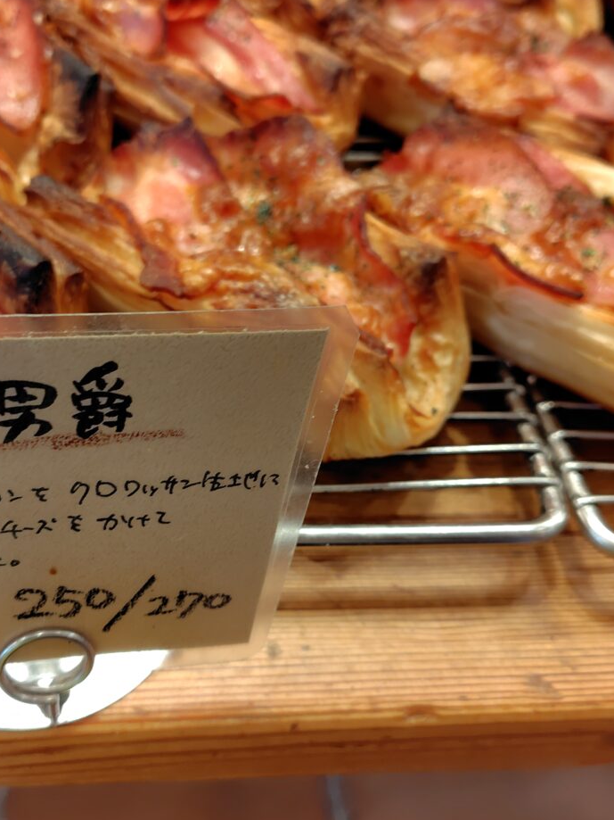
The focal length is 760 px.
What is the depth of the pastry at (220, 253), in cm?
23.5
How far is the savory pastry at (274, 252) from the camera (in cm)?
23.5
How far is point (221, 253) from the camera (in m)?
0.211
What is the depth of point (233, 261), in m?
0.212
